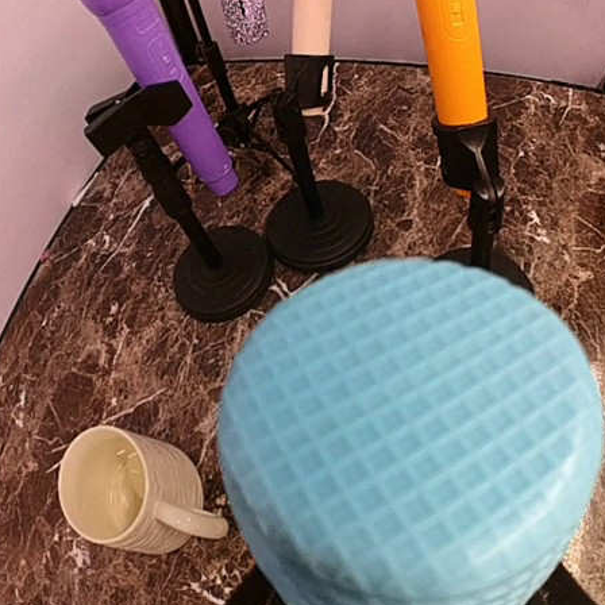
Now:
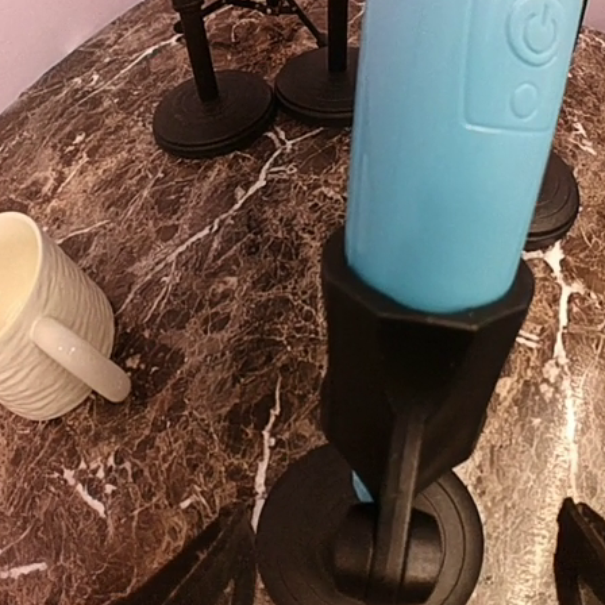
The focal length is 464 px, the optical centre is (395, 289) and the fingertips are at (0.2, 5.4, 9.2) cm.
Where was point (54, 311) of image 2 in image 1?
[163, 492]
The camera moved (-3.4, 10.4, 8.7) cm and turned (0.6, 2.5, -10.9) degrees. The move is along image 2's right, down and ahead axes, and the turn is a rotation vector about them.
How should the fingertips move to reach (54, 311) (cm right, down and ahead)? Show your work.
Same point in image 1: (163, 492)
Lens distortion: too large to triangulate
Estimated depth: about 18.9 cm
Right of the camera: about -17.1 cm
Down from the camera: about 1.1 cm
Offset = (right, down, depth) - fingertips = (-17.1, 1.1, 18.9) - (0.2, 5.4, 9.2) = (-17.3, -4.3, 9.7) cm
If I closed now, would that point be between the fingertips? no
